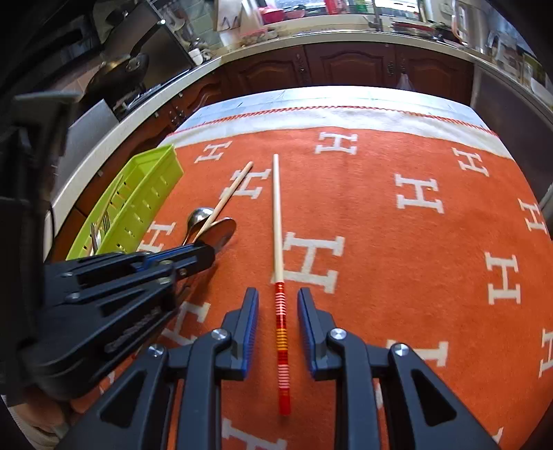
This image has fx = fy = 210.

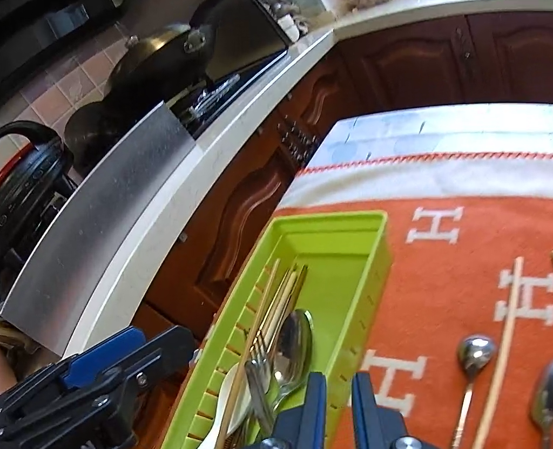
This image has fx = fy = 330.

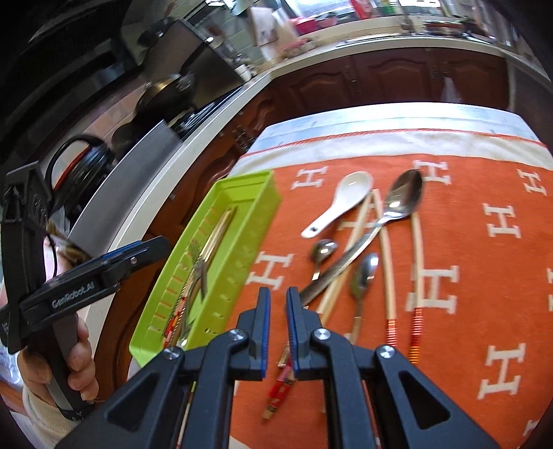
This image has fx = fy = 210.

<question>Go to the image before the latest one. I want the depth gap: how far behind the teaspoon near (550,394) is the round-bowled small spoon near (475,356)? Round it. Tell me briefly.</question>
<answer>Around 0.05 m deeper.</answer>
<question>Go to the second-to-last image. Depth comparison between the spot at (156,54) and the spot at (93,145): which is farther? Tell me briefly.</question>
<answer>The spot at (93,145), I'd say.</answer>
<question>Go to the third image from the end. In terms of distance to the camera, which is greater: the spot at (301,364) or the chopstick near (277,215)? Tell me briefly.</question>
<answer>The farther one is the chopstick near (277,215).</answer>
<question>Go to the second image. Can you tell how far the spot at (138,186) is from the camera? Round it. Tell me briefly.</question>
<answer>Around 0.41 m.</answer>
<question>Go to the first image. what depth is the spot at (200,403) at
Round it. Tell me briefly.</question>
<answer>Looks like 0.05 m.</answer>
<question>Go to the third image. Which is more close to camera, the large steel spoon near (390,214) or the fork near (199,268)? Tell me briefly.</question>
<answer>The closer one is the large steel spoon.</answer>
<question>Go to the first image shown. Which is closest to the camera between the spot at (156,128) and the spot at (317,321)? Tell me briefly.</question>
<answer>That's the spot at (317,321).</answer>
